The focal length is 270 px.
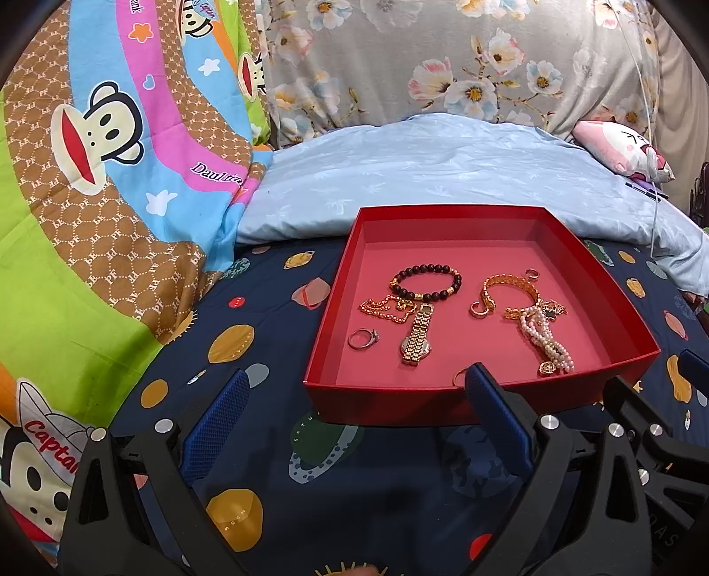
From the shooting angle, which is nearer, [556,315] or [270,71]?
[556,315]

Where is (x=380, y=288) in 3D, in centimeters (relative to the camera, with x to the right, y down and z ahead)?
(2.5, 0.1, 26.6)

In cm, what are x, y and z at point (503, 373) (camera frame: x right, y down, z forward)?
(10.7, 6.2, 16.9)

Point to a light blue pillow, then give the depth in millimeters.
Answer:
(443, 168), 470 millimeters

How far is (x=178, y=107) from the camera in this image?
40.1cm

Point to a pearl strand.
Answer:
[547, 340]

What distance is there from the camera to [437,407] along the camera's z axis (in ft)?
0.428

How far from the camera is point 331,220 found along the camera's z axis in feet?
1.117

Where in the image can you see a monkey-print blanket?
(103,176)

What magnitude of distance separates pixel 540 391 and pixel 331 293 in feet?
0.486

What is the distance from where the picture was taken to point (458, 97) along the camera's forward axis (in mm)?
803

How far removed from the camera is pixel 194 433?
0.205ft

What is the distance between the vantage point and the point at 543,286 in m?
0.231

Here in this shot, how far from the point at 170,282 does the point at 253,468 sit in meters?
0.241

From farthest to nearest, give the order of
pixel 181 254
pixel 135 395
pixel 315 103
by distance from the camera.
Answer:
pixel 315 103 > pixel 181 254 > pixel 135 395

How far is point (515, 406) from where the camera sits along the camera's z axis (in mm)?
74

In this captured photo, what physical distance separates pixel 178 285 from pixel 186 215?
12.0 cm

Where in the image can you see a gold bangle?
(510, 284)

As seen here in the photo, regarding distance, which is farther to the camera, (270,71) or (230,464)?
(270,71)

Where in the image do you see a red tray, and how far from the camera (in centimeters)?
[380, 401], 13.3 centimeters

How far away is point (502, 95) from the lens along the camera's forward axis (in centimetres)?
74.0

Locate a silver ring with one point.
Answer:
(363, 339)

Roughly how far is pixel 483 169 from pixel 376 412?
492 mm
